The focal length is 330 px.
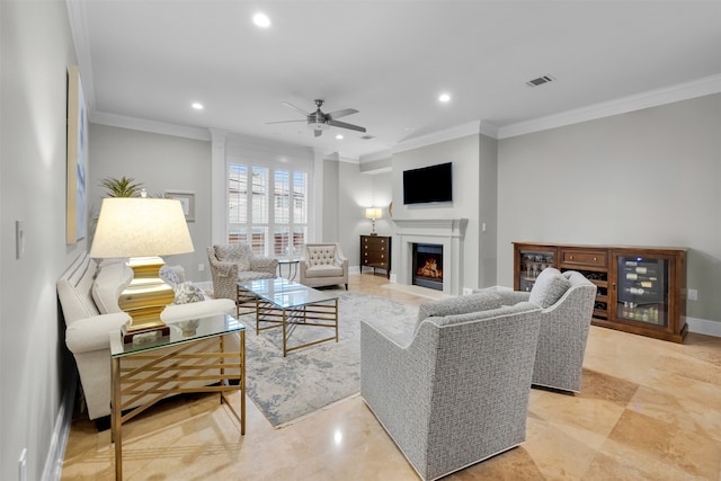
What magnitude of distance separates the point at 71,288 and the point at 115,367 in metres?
0.77

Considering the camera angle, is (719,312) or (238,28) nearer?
(238,28)

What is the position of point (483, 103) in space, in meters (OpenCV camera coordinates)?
(1.59, -1.77, 4.25)

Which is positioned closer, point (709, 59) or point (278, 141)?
point (709, 59)

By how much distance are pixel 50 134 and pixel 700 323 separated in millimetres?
5930

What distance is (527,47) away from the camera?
9.64 ft

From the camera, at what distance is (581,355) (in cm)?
222

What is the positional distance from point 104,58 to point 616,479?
197 inches

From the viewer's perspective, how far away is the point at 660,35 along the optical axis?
2.74 metres

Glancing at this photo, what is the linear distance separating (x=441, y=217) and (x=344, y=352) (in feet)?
10.9

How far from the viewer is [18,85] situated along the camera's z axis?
1.16 m

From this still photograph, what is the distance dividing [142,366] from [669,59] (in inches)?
197

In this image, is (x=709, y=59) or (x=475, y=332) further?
(x=709, y=59)

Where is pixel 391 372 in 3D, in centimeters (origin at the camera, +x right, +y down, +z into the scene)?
(16, 70, 174)

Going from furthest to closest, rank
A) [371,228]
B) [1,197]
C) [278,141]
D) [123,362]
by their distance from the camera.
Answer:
1. [371,228]
2. [278,141]
3. [123,362]
4. [1,197]

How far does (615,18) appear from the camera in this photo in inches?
99.5

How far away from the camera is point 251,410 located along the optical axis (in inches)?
82.7

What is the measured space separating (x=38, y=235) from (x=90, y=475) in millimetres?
1146

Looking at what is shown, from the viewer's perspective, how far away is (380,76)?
3531 millimetres

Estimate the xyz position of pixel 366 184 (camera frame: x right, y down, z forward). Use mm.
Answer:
(148, -1347, 7883)

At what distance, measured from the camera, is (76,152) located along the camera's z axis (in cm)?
237

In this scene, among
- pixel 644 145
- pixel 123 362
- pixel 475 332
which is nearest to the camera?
pixel 475 332

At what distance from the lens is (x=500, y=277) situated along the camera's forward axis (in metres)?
5.38
